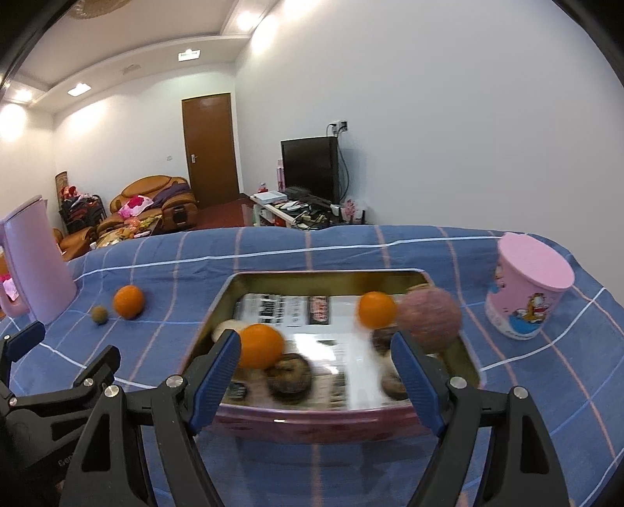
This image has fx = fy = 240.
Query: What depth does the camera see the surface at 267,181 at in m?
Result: 2.90
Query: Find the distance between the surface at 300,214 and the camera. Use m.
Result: 1.58
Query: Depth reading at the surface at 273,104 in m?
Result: 2.19
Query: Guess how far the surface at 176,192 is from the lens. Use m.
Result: 2.92
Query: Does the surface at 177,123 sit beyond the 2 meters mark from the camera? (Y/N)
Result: Y.
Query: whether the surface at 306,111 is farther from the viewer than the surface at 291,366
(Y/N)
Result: Y.
